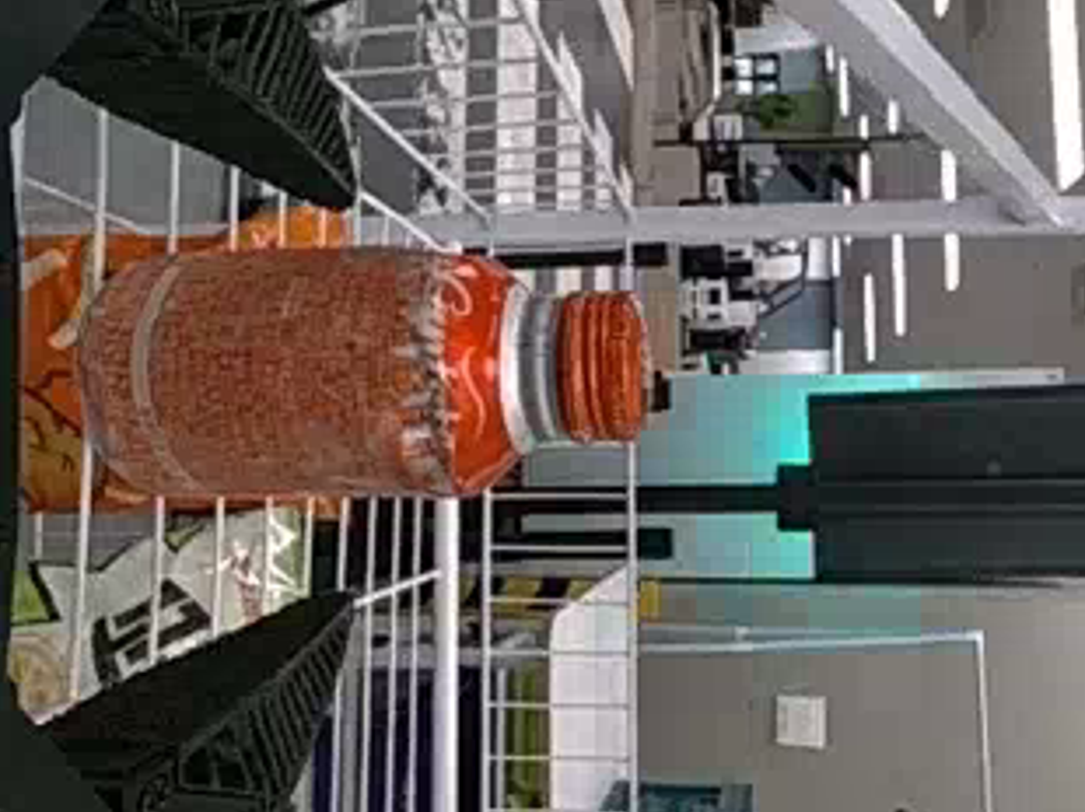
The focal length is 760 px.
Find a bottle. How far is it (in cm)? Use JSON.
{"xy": [358, 372], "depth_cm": 16.3}
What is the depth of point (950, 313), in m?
5.316
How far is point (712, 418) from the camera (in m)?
2.076
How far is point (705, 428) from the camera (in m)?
2.074
